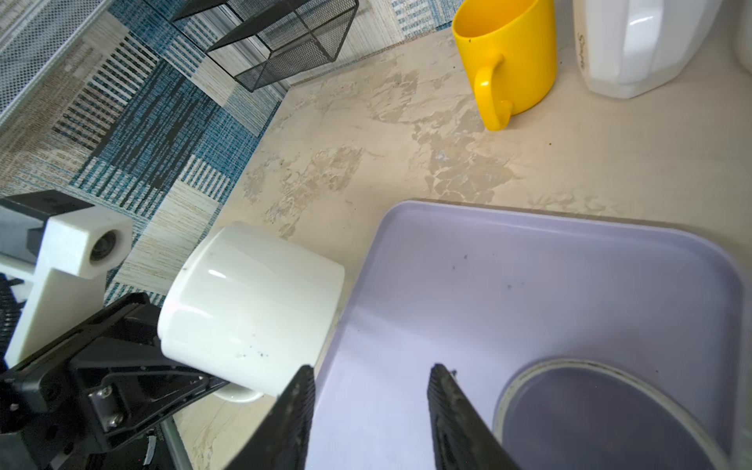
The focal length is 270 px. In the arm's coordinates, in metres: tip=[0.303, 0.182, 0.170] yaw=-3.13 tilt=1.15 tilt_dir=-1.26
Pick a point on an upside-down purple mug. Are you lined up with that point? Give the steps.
Upside-down purple mug: pixel (601, 414)
Spot straight below the gripper: (480, 402)
Error right in the image ~ 0.072 m
Error up in the image ~ -0.009 m
Image right, in the arm's axes = (cos(yaw), sin(yaw)) = (cos(-3.13), sin(-3.13)) = (-1.000, -0.012)
Image up, in the arm's axes = (-sin(yaw), cos(yaw)) = (0.012, -1.000)
Move = error right * image right + error up * image up = 0.072 * (-1.000, -0.012) + (-0.009) * (0.012, -1.000) = (-0.072, 0.008) m
New position = tip + move = (0.303, 0.182) + (-0.072, 0.008) = (0.231, 0.190) m
Length of the move = sqrt((-0.072)**2 + 0.008**2) = 0.072 m
Lined up (within 0.02 m)? 0.072 >= 0.02, so no
